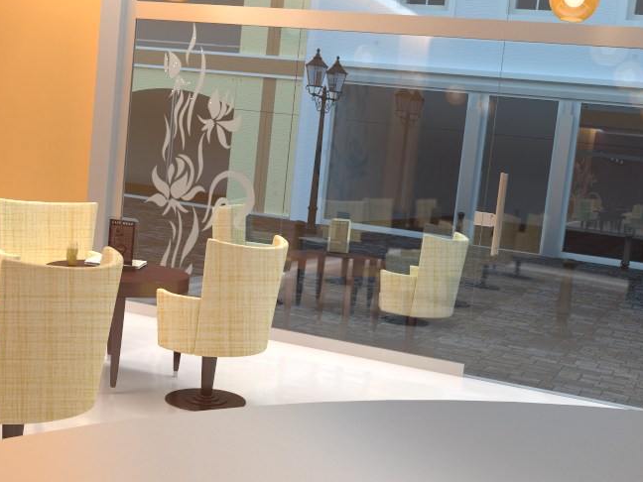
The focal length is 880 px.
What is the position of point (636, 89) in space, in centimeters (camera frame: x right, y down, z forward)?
(217, -104, 594)

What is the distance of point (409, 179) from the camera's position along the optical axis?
665 cm

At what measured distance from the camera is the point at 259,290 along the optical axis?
5.01m

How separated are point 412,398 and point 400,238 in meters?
1.39

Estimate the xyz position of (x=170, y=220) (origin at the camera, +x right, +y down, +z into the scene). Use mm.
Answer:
(-1272, -170, 7552)

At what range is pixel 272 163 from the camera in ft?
23.4

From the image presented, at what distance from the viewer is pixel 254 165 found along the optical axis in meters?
7.20

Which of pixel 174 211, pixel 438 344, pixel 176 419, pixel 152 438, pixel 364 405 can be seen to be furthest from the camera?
pixel 174 211

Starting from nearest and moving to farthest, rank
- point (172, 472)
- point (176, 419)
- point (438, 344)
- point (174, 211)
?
1. point (172, 472)
2. point (176, 419)
3. point (438, 344)
4. point (174, 211)

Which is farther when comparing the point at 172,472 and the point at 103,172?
the point at 103,172

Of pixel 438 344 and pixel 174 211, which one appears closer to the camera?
pixel 438 344

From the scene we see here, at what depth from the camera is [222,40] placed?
7.26 m

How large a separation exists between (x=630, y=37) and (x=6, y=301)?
446cm

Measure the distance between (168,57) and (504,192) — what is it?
10.1 feet

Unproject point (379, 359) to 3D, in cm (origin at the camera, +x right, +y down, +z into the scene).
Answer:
(45, 92, 681)

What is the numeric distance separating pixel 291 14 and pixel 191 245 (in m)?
2.07

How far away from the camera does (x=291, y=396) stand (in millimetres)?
5595

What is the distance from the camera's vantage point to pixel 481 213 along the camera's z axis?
21.1 ft

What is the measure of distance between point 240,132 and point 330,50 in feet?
3.31

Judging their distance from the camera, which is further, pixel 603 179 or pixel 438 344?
pixel 438 344

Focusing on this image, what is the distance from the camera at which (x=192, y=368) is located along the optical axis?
6.06 m

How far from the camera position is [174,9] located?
292 inches

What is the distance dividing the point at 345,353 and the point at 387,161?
5.07ft
